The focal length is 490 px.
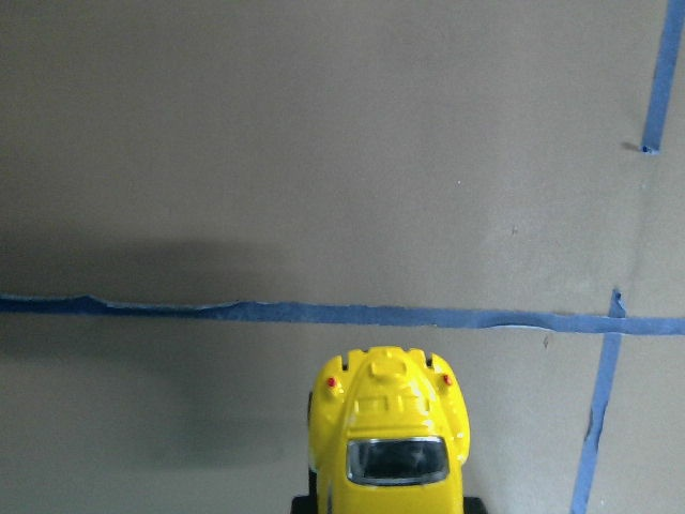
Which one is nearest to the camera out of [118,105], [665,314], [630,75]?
[118,105]

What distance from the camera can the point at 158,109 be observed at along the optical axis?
19.1 centimetres

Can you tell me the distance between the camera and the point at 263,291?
0.211 meters

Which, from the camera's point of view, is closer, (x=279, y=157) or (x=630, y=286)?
(x=279, y=157)

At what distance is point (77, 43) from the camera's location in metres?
0.184

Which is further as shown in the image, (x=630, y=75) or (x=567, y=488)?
(x=567, y=488)

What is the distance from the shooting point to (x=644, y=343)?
23.5 centimetres

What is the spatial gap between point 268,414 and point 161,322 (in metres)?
0.063

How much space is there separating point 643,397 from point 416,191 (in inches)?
6.09

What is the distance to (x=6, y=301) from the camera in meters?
0.198

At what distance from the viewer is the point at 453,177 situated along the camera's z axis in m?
0.210

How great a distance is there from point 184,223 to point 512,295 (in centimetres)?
14.6

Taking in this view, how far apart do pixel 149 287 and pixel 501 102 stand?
16.5 cm

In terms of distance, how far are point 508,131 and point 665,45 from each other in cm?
7.7

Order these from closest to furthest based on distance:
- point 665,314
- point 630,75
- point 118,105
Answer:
point 118,105
point 630,75
point 665,314

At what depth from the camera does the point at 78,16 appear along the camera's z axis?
7.17 inches

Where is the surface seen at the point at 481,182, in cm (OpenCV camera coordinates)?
(5.9, -3.1, 21.2)

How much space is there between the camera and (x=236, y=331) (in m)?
0.213

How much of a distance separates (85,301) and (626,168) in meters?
0.239

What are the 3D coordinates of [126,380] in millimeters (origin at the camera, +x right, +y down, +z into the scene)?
(-92, 54, 211)

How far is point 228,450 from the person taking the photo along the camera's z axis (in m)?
0.223

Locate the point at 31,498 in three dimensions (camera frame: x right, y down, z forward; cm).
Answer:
(-13.7, 10.7, 21.6)

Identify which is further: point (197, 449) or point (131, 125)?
point (197, 449)
